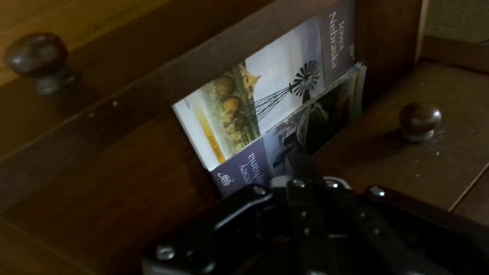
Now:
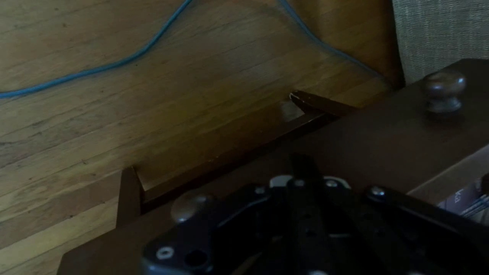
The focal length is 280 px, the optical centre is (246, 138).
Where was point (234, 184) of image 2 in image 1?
moved
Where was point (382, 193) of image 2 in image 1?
on the gripper
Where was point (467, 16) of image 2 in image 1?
out of view
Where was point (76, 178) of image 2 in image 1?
out of view
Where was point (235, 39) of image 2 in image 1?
out of view
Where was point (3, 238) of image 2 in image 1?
out of view
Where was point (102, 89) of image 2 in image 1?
out of view
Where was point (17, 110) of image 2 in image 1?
out of view
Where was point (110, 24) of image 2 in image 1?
out of view
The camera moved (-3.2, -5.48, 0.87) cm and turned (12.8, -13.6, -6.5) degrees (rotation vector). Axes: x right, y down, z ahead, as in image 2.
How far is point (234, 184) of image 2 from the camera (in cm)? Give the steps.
Same point in image 1: it moved, so can't triangulate
Depth ≈ 17.7 cm
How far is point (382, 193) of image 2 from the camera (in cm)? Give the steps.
Same point in image 1: it moves with the camera, so can't triangulate
Depth ≈ 11.8 cm
